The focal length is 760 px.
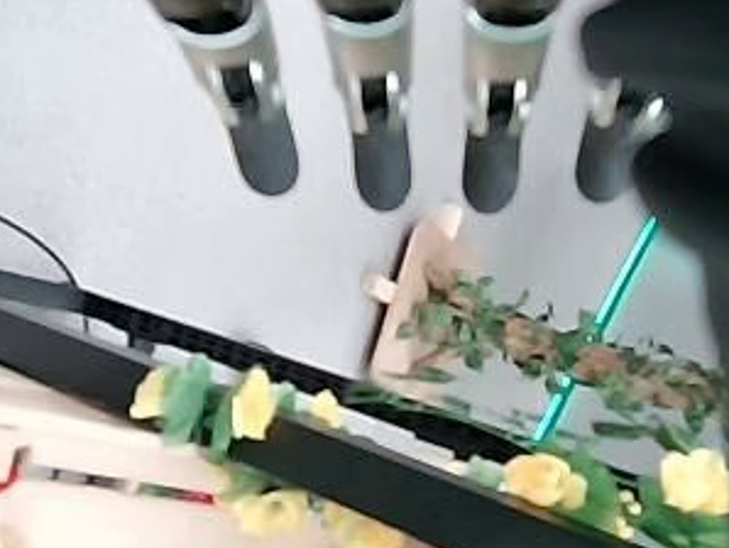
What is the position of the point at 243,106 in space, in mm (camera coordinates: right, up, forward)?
(-23, 31, 164)

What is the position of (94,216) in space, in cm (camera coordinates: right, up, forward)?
(-31.6, 6.0, 98.9)

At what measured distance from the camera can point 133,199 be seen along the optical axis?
1.027 m

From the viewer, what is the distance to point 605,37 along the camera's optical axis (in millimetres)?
66

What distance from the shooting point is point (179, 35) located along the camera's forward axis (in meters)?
0.140

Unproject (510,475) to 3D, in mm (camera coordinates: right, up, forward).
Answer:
(58, -81, 297)

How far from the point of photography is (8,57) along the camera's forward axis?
34.88 inches

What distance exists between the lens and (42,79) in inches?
36.14

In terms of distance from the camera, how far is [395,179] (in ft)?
0.668

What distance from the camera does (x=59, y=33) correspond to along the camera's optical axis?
922 mm

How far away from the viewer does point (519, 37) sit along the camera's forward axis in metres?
0.152

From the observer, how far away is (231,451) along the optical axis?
0.367 metres

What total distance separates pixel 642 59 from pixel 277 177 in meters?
0.137

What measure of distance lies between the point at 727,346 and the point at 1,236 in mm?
940
